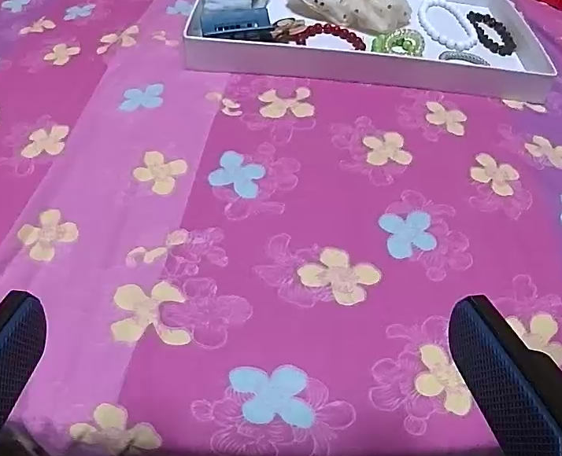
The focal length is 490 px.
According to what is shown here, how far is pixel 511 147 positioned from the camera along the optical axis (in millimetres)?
352

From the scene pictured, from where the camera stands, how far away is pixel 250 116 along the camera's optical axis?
362mm

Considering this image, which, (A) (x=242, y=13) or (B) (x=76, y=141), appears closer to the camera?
(B) (x=76, y=141)

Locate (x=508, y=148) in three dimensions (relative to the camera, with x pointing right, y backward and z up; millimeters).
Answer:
(181, -351, 58)

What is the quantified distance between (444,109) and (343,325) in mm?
218

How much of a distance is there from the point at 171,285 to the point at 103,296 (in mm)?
40

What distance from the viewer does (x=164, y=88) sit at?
0.381m

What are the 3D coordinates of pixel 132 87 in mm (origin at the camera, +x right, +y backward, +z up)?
(-124, -381, 117)

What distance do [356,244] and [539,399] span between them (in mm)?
215

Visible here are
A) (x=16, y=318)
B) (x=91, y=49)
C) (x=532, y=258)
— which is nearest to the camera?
(x=16, y=318)

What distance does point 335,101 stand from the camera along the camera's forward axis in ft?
1.237

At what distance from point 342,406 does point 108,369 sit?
0.387 feet

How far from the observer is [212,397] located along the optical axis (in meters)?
0.226

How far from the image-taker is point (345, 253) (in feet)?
0.932

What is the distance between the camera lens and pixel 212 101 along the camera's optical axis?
37.2 cm

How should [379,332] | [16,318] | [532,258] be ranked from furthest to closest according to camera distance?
[532,258], [379,332], [16,318]

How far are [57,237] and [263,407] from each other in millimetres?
163

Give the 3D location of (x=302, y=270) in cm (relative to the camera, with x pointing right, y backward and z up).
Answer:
(1.2, -27.6, -2.4)

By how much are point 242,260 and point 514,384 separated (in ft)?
0.676

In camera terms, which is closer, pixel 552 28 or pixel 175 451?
pixel 175 451

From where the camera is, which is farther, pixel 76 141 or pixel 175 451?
pixel 76 141

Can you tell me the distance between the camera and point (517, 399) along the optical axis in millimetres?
82

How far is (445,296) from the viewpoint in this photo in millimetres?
267
